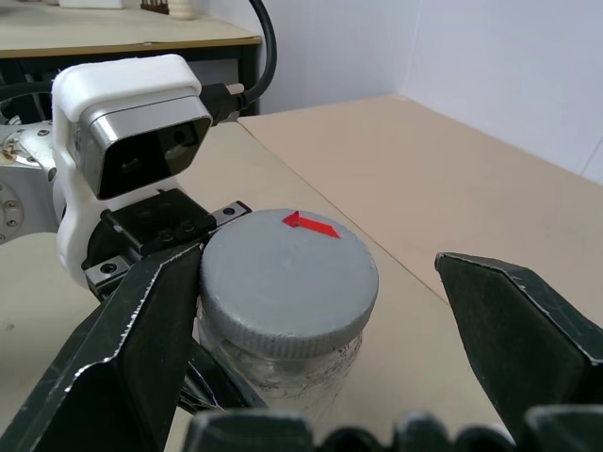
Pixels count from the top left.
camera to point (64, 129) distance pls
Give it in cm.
Estimated at 12.5 centimetres.
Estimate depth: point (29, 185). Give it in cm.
17.6 centimetres or so.
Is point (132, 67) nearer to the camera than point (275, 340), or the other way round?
Point (275, 340) is nearer the lens.
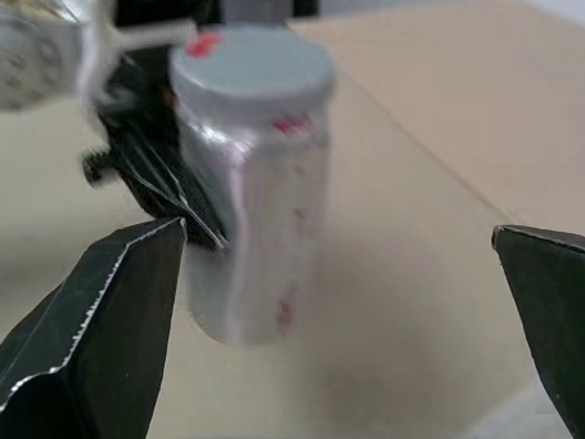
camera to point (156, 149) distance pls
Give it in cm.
Estimated at 19.2 centimetres.
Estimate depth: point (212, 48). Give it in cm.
17.9 centimetres or so.
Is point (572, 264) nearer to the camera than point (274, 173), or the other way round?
Point (572, 264) is nearer the lens.
